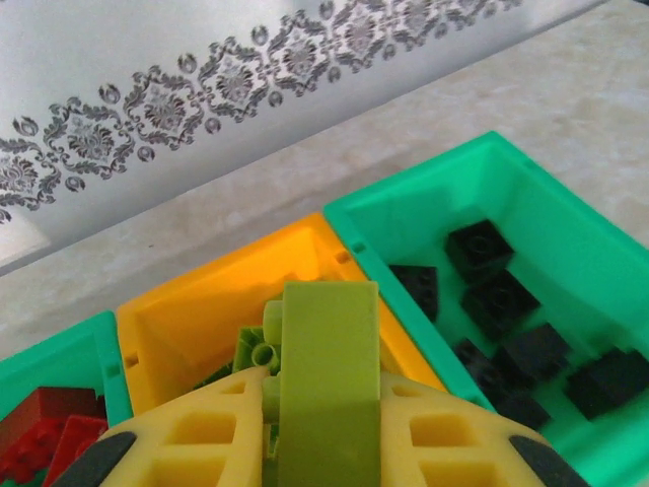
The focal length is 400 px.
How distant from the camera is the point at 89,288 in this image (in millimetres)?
309

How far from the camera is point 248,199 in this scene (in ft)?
1.123

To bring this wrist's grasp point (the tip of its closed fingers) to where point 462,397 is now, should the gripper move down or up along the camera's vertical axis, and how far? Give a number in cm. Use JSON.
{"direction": "down", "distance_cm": 2.6}

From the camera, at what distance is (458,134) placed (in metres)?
0.358

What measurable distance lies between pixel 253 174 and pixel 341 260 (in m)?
0.182

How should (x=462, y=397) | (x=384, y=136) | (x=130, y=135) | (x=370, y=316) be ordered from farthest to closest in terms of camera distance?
(x=384, y=136) → (x=130, y=135) → (x=462, y=397) → (x=370, y=316)

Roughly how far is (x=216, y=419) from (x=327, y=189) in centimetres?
28.3

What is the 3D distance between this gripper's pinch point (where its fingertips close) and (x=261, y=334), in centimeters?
12.9

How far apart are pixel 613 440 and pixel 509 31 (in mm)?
411

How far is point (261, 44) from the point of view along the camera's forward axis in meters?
0.310

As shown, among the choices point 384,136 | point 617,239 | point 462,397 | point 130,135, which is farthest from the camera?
point 384,136

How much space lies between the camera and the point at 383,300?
189mm

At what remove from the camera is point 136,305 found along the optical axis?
0.202 meters

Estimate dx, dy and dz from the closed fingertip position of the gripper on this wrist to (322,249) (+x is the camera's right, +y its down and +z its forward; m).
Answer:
(0.002, -0.033, 0.119)

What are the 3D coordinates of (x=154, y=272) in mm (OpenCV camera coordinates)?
(-127, 20, 310)

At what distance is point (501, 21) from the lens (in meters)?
0.408

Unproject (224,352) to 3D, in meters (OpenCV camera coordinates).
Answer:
(-0.060, 0.068, 0.258)

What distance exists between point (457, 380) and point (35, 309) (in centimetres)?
30.8

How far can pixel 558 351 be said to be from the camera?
0.207 m

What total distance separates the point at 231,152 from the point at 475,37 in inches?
10.85

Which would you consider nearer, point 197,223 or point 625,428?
point 625,428

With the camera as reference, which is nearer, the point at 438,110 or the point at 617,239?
the point at 617,239

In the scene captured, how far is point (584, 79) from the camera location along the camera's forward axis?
380 mm

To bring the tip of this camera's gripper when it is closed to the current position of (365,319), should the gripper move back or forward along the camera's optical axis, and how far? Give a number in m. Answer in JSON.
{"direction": "back", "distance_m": 0.017}

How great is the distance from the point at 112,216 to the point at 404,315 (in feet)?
0.934

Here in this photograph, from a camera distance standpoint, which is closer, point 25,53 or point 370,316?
point 370,316

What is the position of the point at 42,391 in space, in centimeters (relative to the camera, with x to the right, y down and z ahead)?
(-14.4, 7.5, 20.5)
